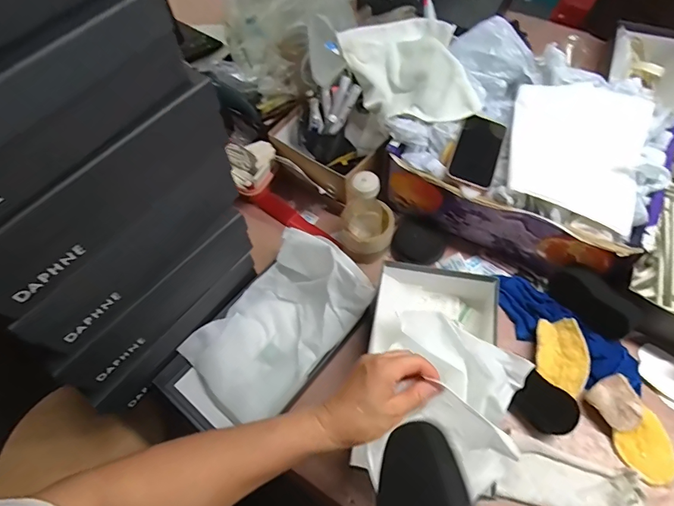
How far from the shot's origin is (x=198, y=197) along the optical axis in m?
0.540

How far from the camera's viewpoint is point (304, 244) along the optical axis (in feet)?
2.368

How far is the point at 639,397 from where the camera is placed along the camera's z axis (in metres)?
0.605

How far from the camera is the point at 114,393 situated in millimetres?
585

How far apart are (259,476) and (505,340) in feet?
1.524

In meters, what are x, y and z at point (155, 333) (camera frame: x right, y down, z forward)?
(-0.256, 0.113, 0.593)

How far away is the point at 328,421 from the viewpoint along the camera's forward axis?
0.385 m

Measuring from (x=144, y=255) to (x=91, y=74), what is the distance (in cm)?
22.1

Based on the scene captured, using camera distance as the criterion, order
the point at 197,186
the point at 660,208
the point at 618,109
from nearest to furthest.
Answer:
the point at 197,186, the point at 660,208, the point at 618,109

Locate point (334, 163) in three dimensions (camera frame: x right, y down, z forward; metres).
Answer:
(-0.006, -0.179, 0.843)

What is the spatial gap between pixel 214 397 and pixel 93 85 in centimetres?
46.5

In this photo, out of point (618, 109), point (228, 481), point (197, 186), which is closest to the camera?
point (228, 481)

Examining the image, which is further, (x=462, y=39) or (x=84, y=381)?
(x=462, y=39)

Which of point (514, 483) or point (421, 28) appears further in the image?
point (421, 28)

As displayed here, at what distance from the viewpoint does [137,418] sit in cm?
65.4

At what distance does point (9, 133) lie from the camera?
32.0 cm

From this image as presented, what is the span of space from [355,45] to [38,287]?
23.96 inches

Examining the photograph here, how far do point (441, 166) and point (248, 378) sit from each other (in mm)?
452

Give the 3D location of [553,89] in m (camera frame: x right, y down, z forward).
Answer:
(0.367, -0.277, 0.714)

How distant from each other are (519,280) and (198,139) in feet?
1.807

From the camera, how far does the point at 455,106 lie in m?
0.689

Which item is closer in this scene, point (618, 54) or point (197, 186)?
point (197, 186)

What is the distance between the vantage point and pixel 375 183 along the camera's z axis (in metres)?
0.623
